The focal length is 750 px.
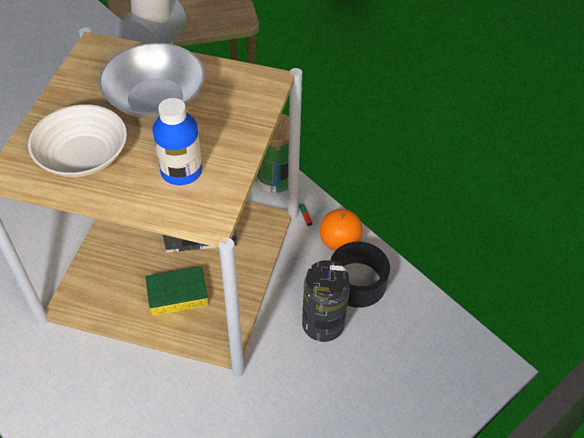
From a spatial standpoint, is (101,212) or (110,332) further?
(110,332)

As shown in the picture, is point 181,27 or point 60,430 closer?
point 60,430

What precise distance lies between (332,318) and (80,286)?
410 millimetres

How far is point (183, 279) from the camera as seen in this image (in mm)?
1169

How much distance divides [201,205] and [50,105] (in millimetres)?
272

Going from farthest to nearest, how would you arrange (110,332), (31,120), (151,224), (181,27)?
(181,27)
(110,332)
(31,120)
(151,224)

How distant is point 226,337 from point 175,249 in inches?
7.21

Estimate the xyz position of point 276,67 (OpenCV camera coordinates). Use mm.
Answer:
(-59, -574, 2841)

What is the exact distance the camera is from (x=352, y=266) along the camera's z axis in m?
1.24

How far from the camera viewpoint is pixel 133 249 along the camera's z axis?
1.24m

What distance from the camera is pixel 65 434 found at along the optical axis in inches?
41.54

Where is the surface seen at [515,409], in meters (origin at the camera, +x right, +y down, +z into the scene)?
(0.598, 0.512, 2.011)

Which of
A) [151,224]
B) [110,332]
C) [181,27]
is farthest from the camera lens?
[181,27]

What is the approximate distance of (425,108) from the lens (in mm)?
2717

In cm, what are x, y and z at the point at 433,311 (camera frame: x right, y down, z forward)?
(22.5, 14.6, 118.7)

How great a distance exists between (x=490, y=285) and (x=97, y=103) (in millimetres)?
1556

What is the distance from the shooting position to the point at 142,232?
126.1cm

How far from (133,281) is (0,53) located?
0.66 meters

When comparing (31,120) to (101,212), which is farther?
(31,120)

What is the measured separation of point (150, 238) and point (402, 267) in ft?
1.38

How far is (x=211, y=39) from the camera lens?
7.363 ft

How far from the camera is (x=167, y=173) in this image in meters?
0.90

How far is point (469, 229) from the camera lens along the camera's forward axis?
2381mm
